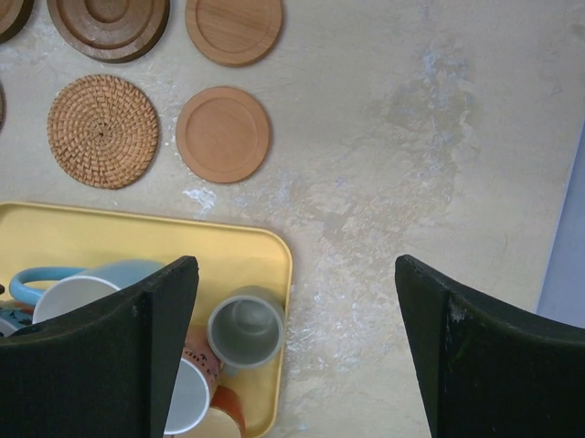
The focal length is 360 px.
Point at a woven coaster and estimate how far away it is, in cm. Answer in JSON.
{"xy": [102, 127], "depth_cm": 34.2}
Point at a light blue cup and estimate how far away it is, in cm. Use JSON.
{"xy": [79, 286], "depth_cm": 26.4}
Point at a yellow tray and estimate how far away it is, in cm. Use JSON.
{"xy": [39, 234], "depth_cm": 35.6}
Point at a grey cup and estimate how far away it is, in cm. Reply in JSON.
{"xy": [247, 324], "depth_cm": 35.7}
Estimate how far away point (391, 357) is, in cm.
36.8
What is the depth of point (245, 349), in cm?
33.2
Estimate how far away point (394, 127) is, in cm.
34.3
